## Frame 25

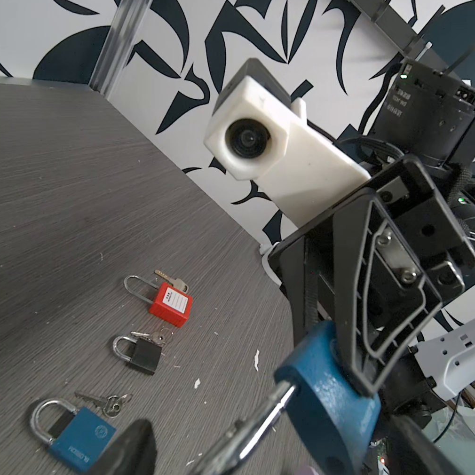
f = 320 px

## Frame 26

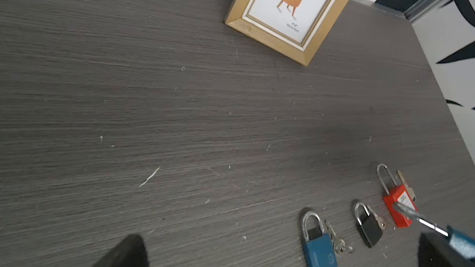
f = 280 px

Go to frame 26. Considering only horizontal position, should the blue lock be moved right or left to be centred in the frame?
left
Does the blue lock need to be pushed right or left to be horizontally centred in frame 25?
right
